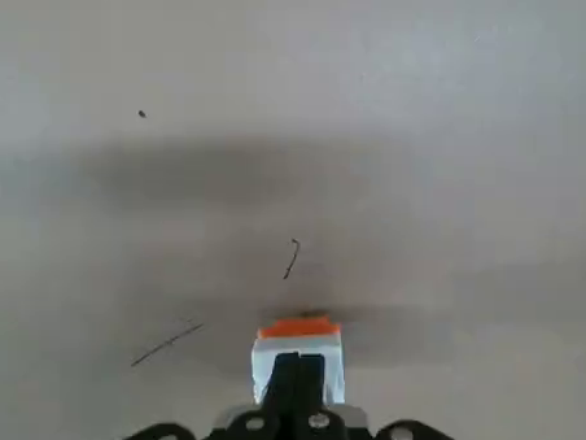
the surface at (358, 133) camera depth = 230 mm.
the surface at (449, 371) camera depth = 250 mm.
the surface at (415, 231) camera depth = 237 mm.
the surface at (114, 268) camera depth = 251 mm.
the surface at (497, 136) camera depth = 226 mm.
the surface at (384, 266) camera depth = 242 mm.
